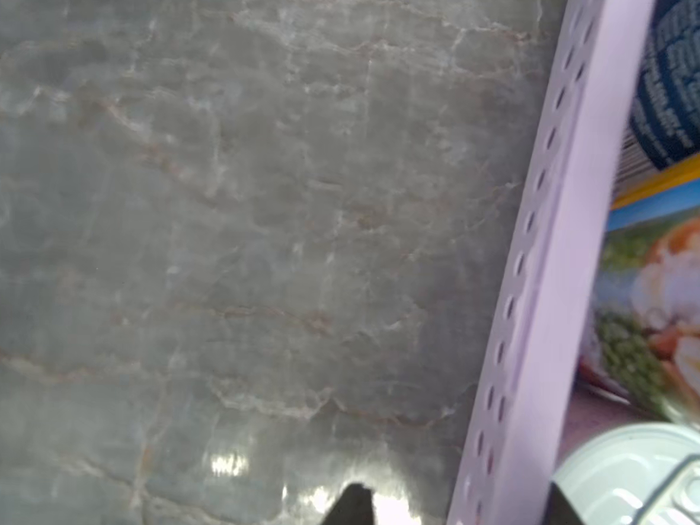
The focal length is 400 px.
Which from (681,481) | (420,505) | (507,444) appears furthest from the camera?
(420,505)

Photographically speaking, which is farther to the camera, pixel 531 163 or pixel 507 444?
pixel 531 163

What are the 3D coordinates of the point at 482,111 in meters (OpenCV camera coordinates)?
(0.055, -0.058, 0.159)

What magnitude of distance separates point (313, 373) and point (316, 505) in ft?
0.151

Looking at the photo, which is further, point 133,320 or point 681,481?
point 133,320

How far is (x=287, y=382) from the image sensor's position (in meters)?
0.157

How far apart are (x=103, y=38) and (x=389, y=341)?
14.5cm

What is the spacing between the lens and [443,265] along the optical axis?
15.6cm

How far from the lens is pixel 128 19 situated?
16.9cm

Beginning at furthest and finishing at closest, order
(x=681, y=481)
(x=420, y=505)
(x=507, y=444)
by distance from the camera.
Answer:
(x=420, y=505) > (x=681, y=481) > (x=507, y=444)

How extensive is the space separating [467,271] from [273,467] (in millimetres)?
101

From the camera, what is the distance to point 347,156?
0.529 ft

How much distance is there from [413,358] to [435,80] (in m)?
0.105

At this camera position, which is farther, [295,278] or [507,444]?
[295,278]

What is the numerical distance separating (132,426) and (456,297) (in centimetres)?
12.4

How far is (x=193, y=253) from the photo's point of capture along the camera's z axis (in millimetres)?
163

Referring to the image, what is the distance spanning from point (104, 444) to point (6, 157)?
0.098m

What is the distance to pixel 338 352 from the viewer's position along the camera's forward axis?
0.157 metres

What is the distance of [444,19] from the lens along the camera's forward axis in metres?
0.162

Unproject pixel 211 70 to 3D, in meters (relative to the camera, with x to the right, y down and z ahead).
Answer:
(-0.048, -0.066, 0.166)

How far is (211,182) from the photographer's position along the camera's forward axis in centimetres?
16.4

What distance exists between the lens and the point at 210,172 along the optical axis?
16.4cm

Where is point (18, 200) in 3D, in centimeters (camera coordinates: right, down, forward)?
(-10.9, -1.9, 16.7)
